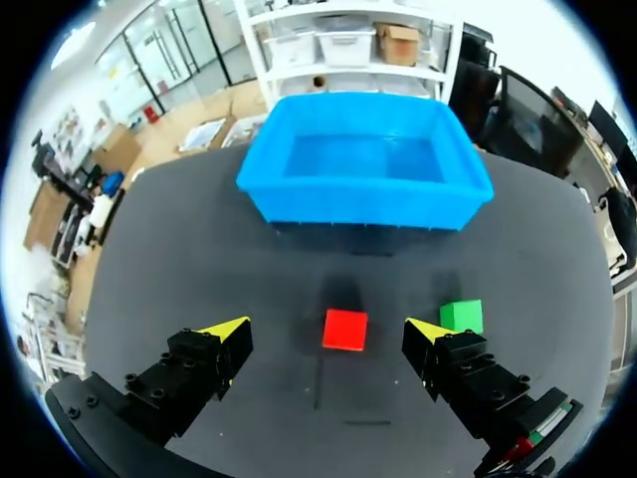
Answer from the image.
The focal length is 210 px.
[INFO] estimated 3D distance, the surface at [177, 152] to the surface at [268, 347] (mm): 1646
[INFO] depth reading for the surface at [177, 152] (mm): 1162
[INFO] the surface at [391, 171] distance from the surface at [361, 382] (mm): 234
[INFO] camera range to the surface at [180, 99] (mm): 2093
[INFO] which farther the surface at [391, 171] or the surface at [268, 347]: surface at [391, 171]
[INFO] distance from camera to the surface at [361, 382] (mm): 151
[INFO] the surface at [418, 395] camera range (mm): 138
[INFO] the surface at [489, 182] distance from lens (mm): 142
